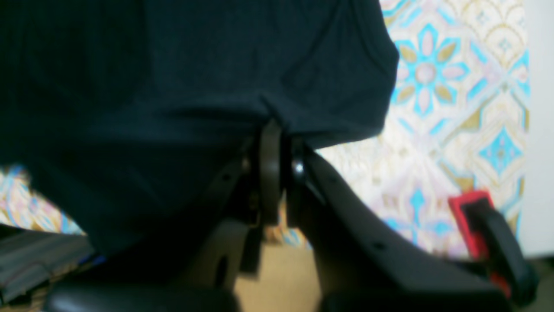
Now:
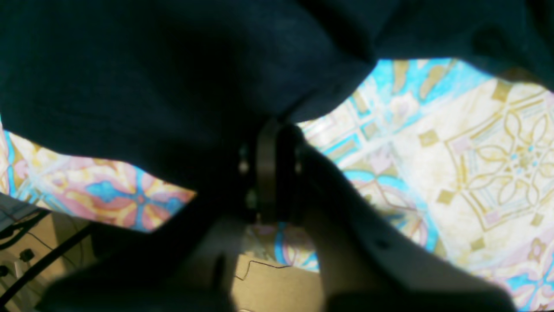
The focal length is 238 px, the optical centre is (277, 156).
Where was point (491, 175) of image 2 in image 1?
[334, 161]
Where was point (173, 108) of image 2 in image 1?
[156, 166]
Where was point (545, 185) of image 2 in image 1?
[365, 159]
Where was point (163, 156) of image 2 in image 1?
[154, 194]
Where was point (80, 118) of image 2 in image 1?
[109, 182]
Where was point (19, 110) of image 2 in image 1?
[76, 185]
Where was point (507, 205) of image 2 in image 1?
[351, 175]
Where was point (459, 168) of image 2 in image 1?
hidden
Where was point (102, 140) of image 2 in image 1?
[120, 192]
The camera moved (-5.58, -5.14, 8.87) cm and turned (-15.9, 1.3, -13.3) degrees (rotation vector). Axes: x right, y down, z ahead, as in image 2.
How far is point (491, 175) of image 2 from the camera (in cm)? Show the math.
Match in image 1: (334, 161)
Lens distortion: small
With the camera's turn undone = (334, 161) rotated by (15.9, -1.3, 13.3) degrees = (335, 107)
Parallax in x = 335 − 491 = -156 px
Pixels from centre = 335 − 277 = 58 px
Depth = (focal length × move right − pixels from centre × move ahead) / parallax = (238 × (-5.58) − 58 × 8.87) / (-156) = (-1328.04 − 514.46) / (-156) = -1842.5 / (-156) = 11.8 cm
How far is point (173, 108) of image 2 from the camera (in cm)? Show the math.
Match in image 1: (156, 166)
Lens distortion: small
With the camera's turn undone = (156, 166) rotated by (15.9, -1.3, 13.3) degrees = (152, 68)
Parallax in y = 68 − 108 = -40 px
Pixels from centre = 68 − 156 = -88 px
Depth = (focal length × move down − pixels from centre × move ahead) / parallax = (238 × (-5.14) − (-88) × 8.87) / (-40) = (-1223.32 − (-780.56)) / (-40) = -442.76 / (-40) = 11.1 cm
